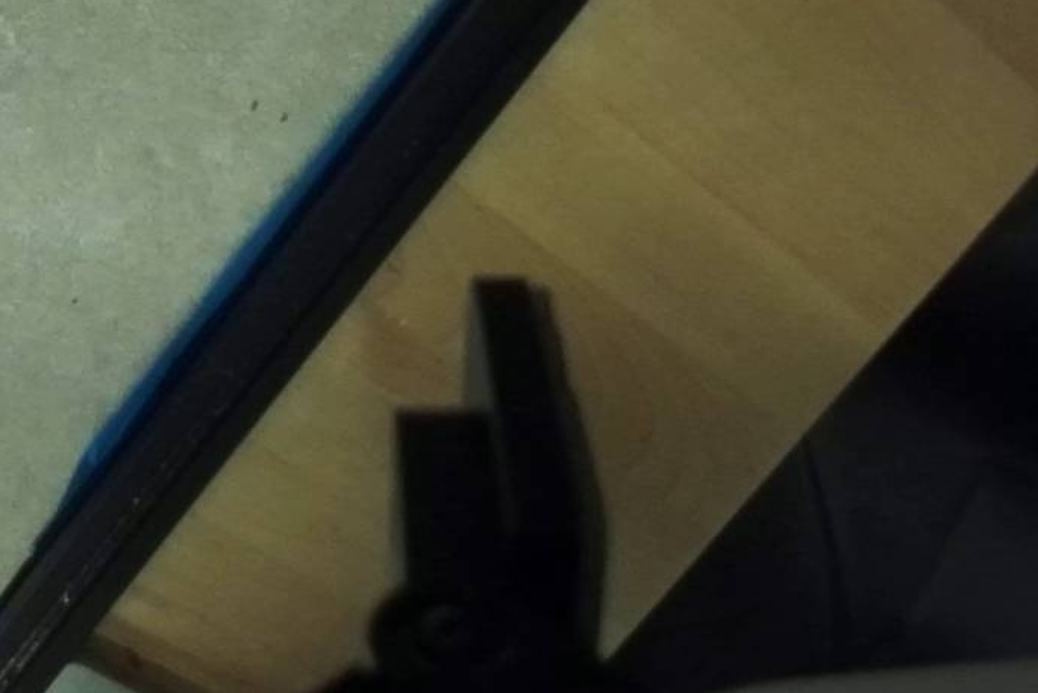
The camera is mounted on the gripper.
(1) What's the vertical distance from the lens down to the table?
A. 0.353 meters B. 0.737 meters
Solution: A
